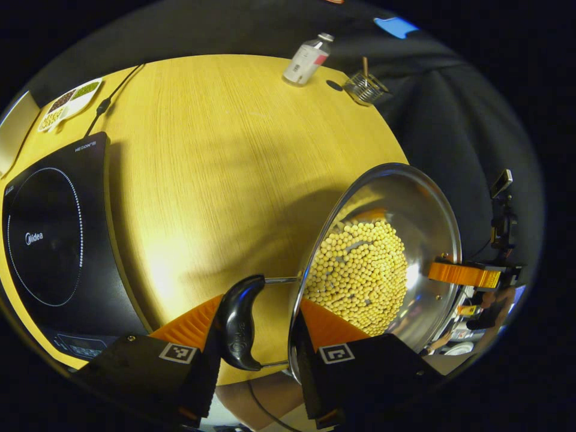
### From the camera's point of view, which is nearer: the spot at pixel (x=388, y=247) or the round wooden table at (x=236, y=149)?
The round wooden table at (x=236, y=149) is closer.

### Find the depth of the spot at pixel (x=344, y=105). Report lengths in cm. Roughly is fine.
27 cm, roughly.

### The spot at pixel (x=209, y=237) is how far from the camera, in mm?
It's 150 mm away.

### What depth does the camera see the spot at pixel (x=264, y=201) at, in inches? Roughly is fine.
The depth is 7 in.

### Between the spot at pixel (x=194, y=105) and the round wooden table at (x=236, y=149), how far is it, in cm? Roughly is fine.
They're about 8 cm apart.

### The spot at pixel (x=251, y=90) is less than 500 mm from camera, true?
yes

